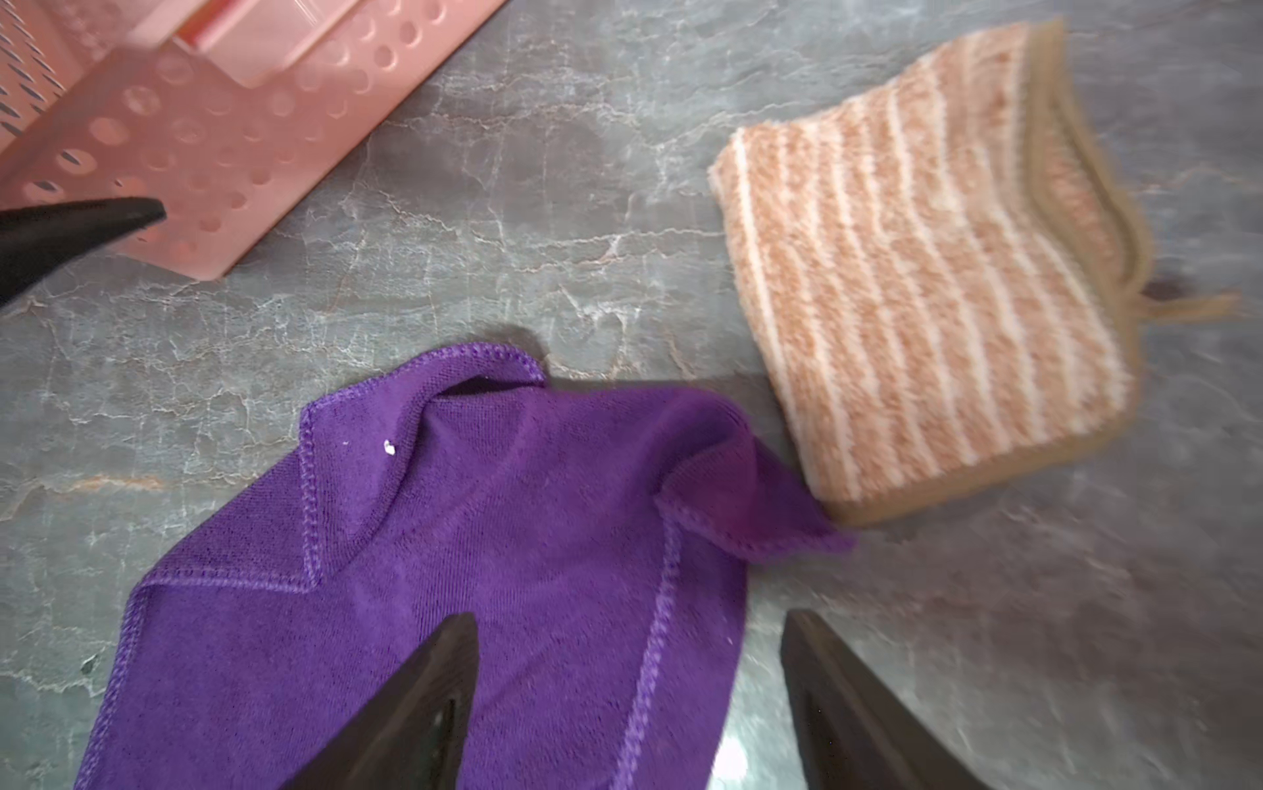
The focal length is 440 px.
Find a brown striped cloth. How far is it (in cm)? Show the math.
Location: (941, 251)
Endpoints: (887, 83), (1045, 465)
Apparent size = √((1045 - 887)² + (465 - 83)²) = 413 px
Actual size ≈ 13.5 cm
Depth = focal length × actual size / apparent size = 440 × 13.5 / 413 = 14.4 cm
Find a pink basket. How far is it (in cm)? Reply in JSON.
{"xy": [204, 105], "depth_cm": 15.9}
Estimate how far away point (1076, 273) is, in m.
0.15
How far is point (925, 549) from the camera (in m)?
0.16
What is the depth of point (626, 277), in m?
0.20
